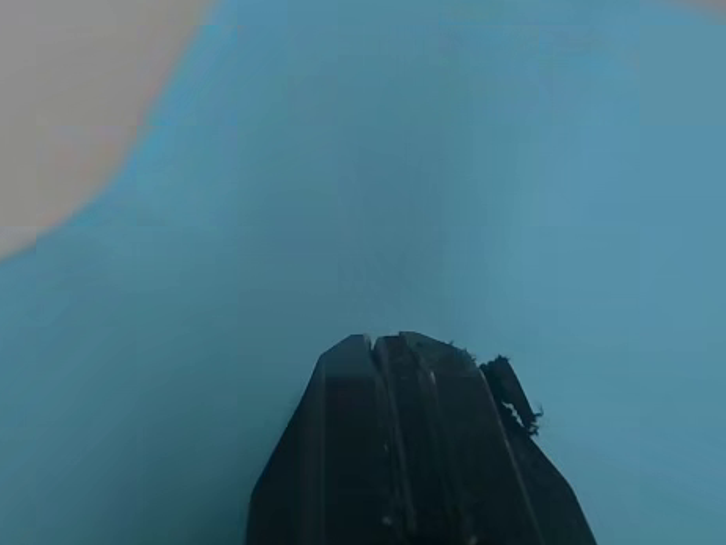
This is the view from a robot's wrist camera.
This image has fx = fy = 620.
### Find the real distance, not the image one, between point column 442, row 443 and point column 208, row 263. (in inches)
2.3 in

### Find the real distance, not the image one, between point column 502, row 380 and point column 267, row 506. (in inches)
1.7 in

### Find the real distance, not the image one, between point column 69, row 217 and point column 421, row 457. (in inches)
3.2 in

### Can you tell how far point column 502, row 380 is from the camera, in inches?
3.6 in

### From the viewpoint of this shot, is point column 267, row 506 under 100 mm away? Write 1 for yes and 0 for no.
1

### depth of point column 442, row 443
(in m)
0.062 m

